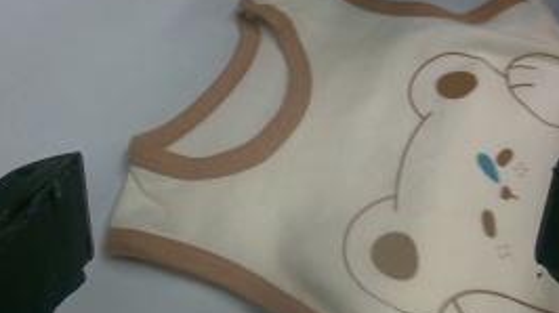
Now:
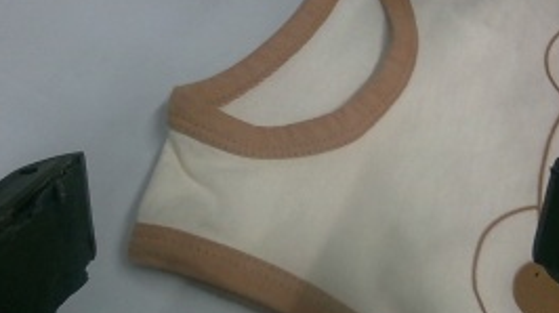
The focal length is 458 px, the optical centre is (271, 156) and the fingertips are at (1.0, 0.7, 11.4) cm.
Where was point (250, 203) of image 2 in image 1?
[188, 210]
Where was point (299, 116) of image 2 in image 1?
[222, 148]
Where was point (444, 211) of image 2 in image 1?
[325, 205]
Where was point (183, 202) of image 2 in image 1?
[141, 213]
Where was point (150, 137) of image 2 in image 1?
[118, 172]
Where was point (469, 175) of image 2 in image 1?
[345, 179]
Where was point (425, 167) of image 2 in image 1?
[313, 176]
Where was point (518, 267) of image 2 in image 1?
[376, 238]
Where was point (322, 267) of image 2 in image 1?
[239, 249]
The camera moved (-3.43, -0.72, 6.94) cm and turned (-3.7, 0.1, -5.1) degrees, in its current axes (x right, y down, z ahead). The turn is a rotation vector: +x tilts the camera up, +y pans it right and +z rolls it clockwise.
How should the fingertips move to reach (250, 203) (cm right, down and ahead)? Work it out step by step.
Same point in image 1: (188, 210)
Lens distortion: small
Without the rotation = (188, 210) rotated by (3.7, -0.1, 5.1) degrees = (184, 173)
Parallax in x = 184 − 250 = -66 px
Pixels from centre = 184 − 271 = -87 px
Depth = (focal length × move right − pixels from centre × move ahead) / parallax = (458 × (-3.43) − (-87) × 6.94) / (-66) = (-1570.94 − (-603.78)) / (-66) = -967.16 / (-66) = 14.7 cm
Right of the camera = (x − centre x) × depth / focal length = (250 − 271) × 14.7 / 458 = -0.7 cm
Down from the camera = (y − centre y) × depth / focal length = (203 − 156) × 14.7 / 458 = 1.5 cm
From the fingertips = (right, down, depth) − fingertips = (-0.7, 1.5, 14.7) − (1.0, 0.7, 11.4) = (-1.7, 0.8, 3.3) cm
Between the fingers? no
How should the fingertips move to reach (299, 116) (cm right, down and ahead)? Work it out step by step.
Same point in image 1: (222, 148)
Lens distortion: small
Without the rotation = (222, 148) rotated by (3.7, -0.1, 5.1) degrees = (223, 114)
Parallax in x = 223 − 299 = -76 px
Pixels from centre = 223 − 271 = -48 px
Depth = (focal length × move right − pixels from centre × move ahead) / parallax = (458 × (-3.43) − (-48) × 6.94) / (-76) = (-1570.94 − (-333.12)) / (-76) = -1237.82 / (-76) = 16.3 cm
Right of the camera = (x − centre x) × depth / focal length = (299 − 271) × 16.3 / 458 = 1.0 cm
Down from the camera = (y − centre y) × depth / focal length = (116 − 156) × 16.3 / 458 = -1.4 cm
From the fingertips = (right, down, depth) − fingertips = (1.0, -1.4, 16.3) − (1.0, 0.7, 11.4) = (0.0, -2.1, 4.9) cm
Between the fingers? no
